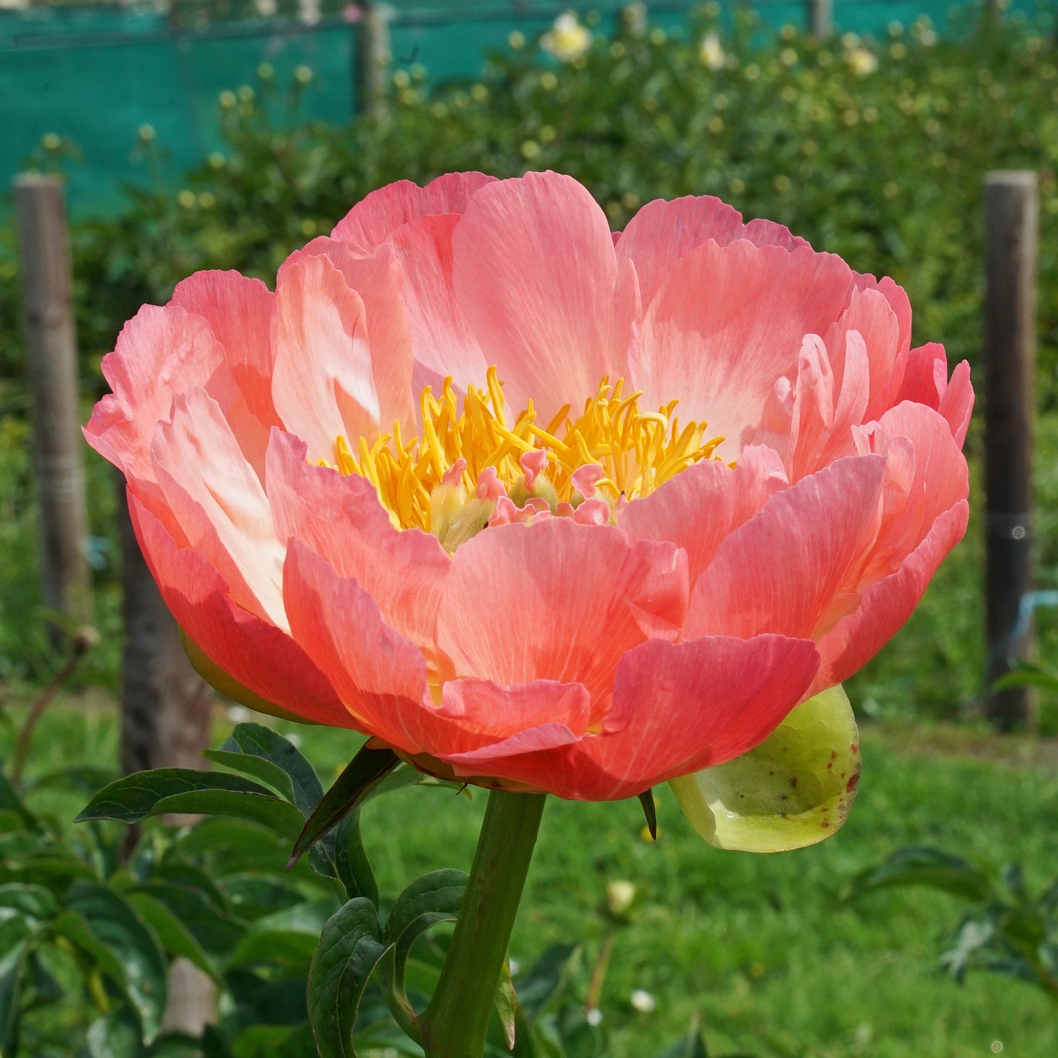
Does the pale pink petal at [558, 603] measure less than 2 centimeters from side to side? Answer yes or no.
No.
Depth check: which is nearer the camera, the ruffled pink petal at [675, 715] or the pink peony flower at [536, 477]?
ruffled pink petal
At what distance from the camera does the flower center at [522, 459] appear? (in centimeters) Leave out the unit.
42.2
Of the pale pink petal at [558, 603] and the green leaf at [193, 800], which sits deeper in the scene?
green leaf
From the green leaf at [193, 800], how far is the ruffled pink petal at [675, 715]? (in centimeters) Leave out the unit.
11.3
